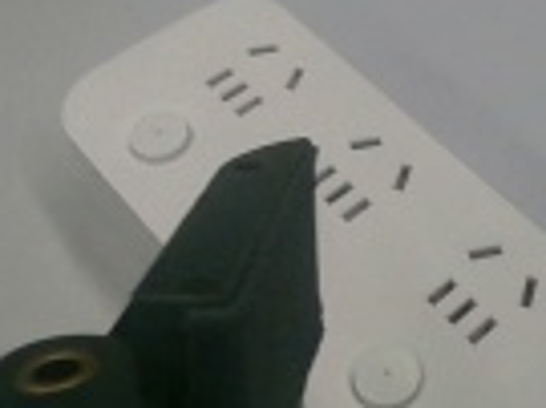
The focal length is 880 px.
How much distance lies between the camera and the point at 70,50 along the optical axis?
287 millimetres

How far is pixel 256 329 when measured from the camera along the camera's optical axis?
0.241 feet

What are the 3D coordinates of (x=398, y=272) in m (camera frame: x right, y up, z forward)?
(0.029, -0.015, 0.197)

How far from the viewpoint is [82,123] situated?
23.0 cm

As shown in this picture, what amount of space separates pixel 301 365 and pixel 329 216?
0.392 ft

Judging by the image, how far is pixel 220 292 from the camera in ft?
0.237

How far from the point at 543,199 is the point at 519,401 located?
0.259ft

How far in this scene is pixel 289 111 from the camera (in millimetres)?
225

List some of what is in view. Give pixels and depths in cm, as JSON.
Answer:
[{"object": "power strip", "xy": [446, 333], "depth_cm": 18.9}]

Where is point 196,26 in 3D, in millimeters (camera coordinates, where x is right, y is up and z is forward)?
(-20, 49, 244)

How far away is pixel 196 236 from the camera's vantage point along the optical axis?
0.267ft

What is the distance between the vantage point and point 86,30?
29.1cm

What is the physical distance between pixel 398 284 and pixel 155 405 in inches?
5.09

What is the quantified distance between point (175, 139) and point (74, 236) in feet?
0.153

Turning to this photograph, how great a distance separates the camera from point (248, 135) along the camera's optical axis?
0.222m
